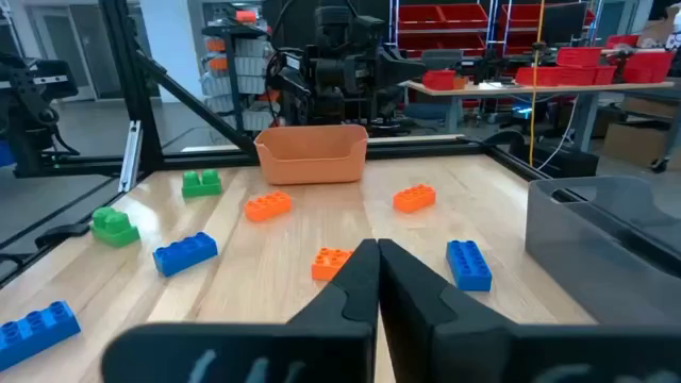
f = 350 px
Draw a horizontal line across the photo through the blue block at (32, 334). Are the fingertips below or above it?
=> Above.
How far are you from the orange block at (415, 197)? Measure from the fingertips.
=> 41.8 cm.
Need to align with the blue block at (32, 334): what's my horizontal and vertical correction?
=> Left 26.7 cm, then down 15.2 cm.
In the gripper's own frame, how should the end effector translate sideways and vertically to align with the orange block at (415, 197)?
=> Right 9.7 cm, then down 13.0 cm.
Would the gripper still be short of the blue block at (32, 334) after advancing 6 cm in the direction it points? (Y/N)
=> Y.
